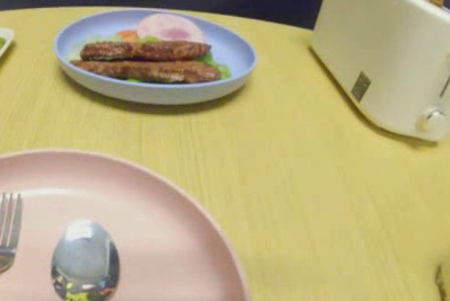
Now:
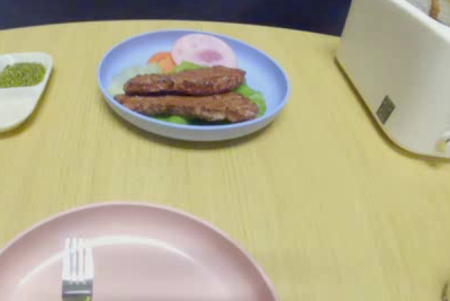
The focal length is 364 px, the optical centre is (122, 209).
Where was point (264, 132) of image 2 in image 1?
[228, 100]
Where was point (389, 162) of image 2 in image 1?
[367, 142]
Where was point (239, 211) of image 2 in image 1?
[196, 175]
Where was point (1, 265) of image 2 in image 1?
out of view
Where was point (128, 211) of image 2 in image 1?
[65, 161]
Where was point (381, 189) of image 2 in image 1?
[360, 165]
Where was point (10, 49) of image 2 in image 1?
out of view
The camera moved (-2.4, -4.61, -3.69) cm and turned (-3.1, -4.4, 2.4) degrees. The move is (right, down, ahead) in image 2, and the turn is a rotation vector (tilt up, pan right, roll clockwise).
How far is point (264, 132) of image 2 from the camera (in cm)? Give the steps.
In image 1: (228, 100)
Lens distortion: too large to triangulate
Depth: about 34.0 cm
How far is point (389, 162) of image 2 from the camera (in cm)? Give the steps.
In image 1: (367, 142)
Lens distortion: too large to triangulate
Depth: about 30.7 cm
